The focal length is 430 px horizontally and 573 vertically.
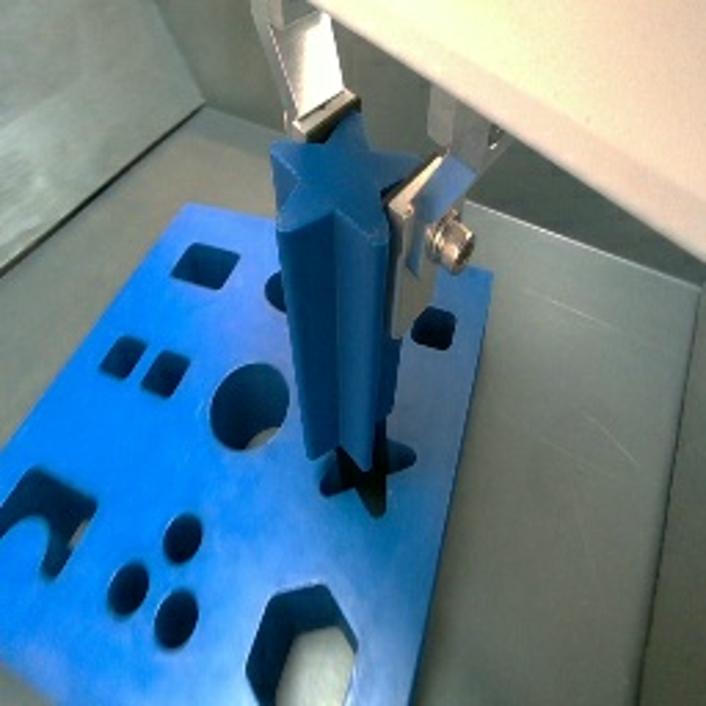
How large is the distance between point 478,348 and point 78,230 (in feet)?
1.275

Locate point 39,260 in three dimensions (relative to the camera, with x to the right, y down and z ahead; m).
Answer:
(-0.284, -0.064, 0.397)

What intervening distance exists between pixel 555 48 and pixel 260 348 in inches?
7.98

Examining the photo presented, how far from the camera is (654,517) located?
22.5cm

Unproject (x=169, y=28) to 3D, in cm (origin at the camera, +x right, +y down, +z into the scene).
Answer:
(-20.4, -28.2, 49.5)

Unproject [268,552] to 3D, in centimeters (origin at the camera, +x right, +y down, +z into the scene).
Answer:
(-3.3, 6.5, 18.7)

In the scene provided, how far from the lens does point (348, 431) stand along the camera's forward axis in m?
0.160

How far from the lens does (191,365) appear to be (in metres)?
0.245

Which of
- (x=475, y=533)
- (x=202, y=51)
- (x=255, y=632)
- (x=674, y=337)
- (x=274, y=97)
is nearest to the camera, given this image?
(x=255, y=632)

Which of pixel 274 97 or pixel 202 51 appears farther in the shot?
pixel 202 51

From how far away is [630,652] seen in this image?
197 mm

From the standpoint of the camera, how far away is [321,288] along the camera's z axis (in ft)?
0.401

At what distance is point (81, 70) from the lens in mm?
447

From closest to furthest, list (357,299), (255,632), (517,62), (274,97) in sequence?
(517,62), (357,299), (255,632), (274,97)

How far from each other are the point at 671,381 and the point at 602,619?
0.127m

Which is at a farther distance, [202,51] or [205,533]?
[202,51]

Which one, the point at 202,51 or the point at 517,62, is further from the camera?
the point at 202,51

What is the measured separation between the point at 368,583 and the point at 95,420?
0.533 ft

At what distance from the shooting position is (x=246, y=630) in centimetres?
17.2

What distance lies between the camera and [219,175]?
43.6 centimetres

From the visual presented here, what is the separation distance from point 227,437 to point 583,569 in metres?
0.197

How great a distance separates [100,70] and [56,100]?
0.053 m

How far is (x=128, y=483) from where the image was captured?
21.1 cm
